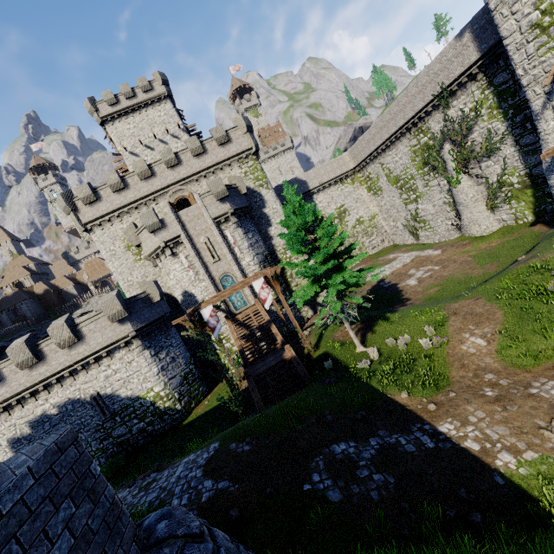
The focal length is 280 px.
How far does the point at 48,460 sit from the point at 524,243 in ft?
94.5

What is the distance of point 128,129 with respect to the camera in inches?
1547

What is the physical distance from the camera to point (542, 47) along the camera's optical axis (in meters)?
15.8

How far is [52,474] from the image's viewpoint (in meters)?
3.01

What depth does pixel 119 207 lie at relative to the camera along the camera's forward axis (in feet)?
94.3

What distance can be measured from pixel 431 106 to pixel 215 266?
84.1ft

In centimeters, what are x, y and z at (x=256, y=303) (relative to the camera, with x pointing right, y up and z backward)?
(-182, -237, -2484)

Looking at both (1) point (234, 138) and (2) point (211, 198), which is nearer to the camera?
(2) point (211, 198)

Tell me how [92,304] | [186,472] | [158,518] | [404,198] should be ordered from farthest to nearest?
[92,304] → [404,198] → [186,472] → [158,518]

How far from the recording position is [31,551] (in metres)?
2.46

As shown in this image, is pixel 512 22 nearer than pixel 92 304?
Yes

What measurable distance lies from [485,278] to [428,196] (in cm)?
1636

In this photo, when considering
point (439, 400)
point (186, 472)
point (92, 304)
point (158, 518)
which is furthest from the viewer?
point (92, 304)

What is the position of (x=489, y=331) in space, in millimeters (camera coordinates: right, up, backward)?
(9997, -2545, -13031)

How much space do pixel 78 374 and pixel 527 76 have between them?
37088 mm

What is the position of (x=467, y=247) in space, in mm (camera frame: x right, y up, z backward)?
(18027, 2833, -26281)

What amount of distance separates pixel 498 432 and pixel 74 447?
11181mm

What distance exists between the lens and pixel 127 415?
73.3 feet

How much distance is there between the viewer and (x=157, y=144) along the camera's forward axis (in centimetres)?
3997

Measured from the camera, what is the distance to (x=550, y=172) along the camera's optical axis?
1794 centimetres

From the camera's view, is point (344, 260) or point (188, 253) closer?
point (344, 260)

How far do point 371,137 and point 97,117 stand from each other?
3715 cm

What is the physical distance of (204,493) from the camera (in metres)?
8.84
